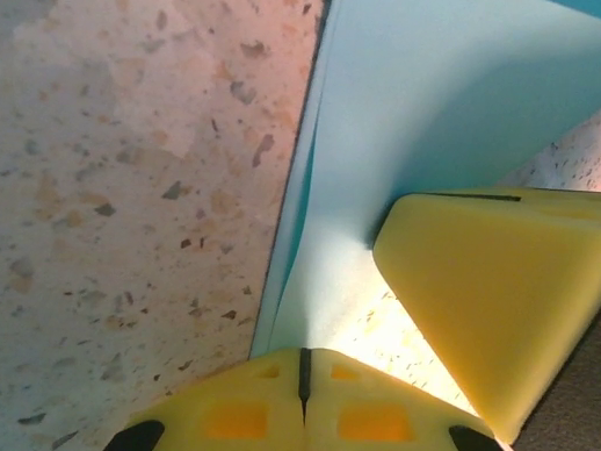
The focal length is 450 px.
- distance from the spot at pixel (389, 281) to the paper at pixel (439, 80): 38 millimetres
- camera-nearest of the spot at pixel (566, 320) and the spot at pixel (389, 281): the spot at pixel (566, 320)
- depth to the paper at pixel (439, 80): 80 millimetres
